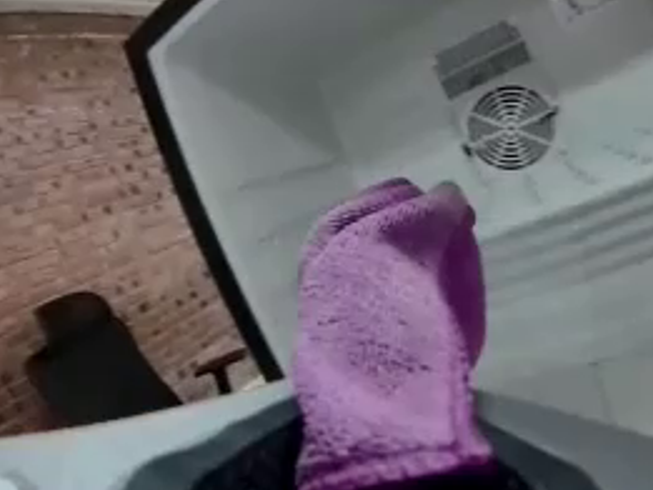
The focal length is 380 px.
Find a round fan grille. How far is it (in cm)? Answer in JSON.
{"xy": [509, 133], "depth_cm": 32.1}
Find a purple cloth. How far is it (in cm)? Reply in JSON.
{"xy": [384, 418], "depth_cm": 7.3}
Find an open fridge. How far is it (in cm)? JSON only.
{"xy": [384, 103], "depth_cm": 38.2}
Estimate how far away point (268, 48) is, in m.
0.278
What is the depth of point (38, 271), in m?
1.167
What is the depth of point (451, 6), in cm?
32.4
